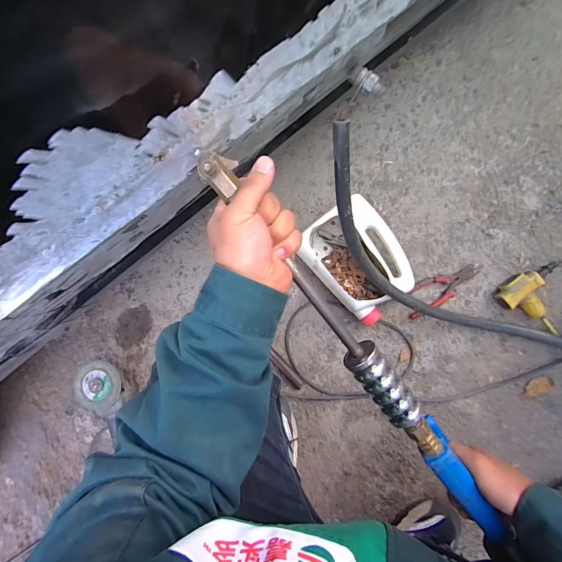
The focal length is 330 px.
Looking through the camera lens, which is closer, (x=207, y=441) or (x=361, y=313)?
(x=207, y=441)

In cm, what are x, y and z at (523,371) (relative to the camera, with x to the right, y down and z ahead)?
(49.5, 18.4, 67.6)

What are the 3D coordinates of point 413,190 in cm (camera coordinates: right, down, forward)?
(29.6, -20.4, 74.0)

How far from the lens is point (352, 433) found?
698 millimetres

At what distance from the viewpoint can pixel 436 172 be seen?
73.8cm

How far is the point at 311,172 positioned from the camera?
0.760m

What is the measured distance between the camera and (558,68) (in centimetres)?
74.0

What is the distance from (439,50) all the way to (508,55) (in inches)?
5.92

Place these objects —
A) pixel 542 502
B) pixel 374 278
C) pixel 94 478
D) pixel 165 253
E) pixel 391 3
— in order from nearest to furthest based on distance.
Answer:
pixel 94 478
pixel 391 3
pixel 542 502
pixel 374 278
pixel 165 253

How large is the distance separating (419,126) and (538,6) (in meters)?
0.392

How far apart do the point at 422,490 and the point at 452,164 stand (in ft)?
2.274

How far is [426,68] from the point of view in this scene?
77.4 cm

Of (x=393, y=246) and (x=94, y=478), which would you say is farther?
(x=393, y=246)

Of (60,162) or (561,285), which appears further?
(561,285)

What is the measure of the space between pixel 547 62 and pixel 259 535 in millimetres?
1048

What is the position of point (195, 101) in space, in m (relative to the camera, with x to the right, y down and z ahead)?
(-0.071, -0.149, 0.275)

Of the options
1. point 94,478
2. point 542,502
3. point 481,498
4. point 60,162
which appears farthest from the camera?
point 481,498

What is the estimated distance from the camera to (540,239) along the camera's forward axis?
69.7cm

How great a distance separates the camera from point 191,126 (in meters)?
0.292

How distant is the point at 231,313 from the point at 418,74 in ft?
2.605

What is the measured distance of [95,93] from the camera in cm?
21.5

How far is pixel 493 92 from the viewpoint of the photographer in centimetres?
74.6

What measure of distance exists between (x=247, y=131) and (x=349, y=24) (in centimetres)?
13.6
